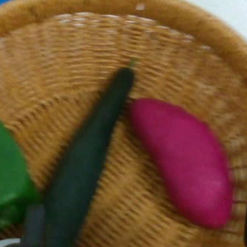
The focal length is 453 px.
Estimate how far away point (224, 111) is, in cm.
33.9
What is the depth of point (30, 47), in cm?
35.8
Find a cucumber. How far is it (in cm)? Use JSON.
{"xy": [81, 171], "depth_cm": 31.4}
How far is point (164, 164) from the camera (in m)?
0.31
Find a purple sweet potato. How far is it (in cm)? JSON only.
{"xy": [183, 160], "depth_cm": 30.2}
